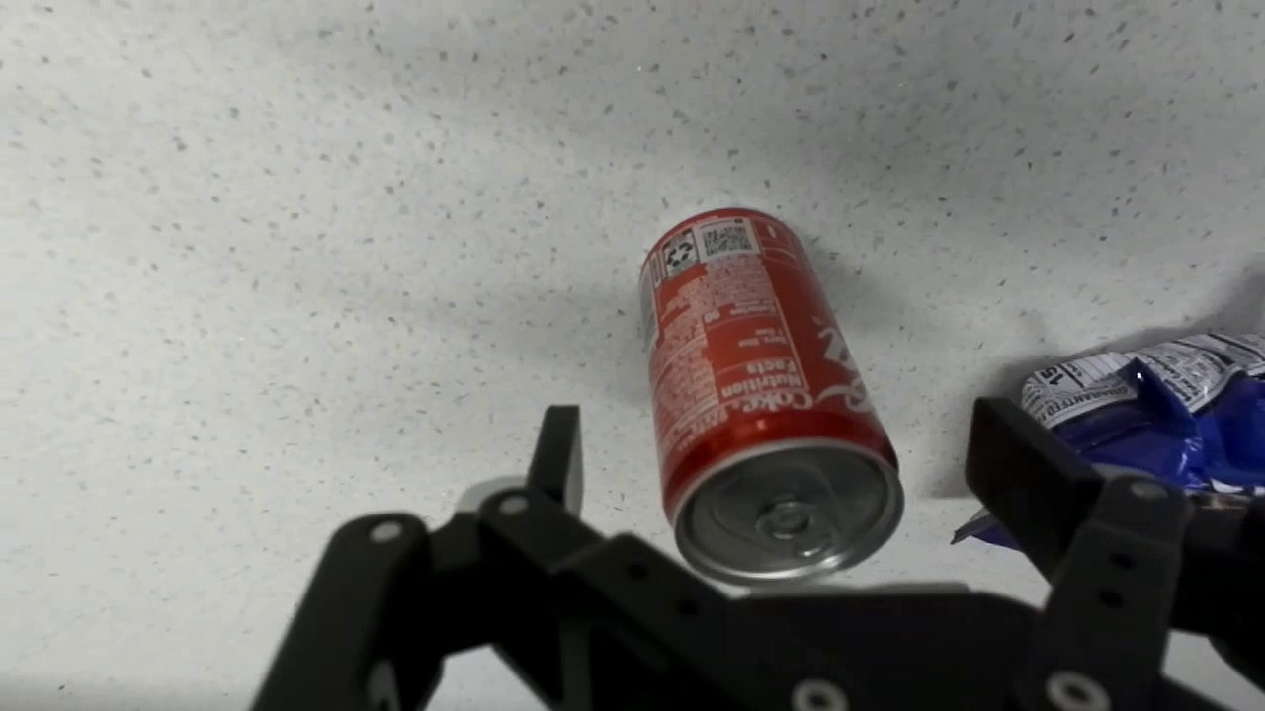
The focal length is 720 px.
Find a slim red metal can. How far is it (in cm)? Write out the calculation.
Location: (760, 364)
Edges: (655, 435), (853, 361)
Span in the image = sqrt((853 - 655)^2 + (435 - 361)^2) = 211 px
Actual span: about 5.2 cm
Distance from the camera = focal length * actual span / span in the image = 720 * 5.2 / 211 = 17.7 cm
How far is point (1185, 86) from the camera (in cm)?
21.5
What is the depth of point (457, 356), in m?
0.262
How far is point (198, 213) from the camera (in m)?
0.221
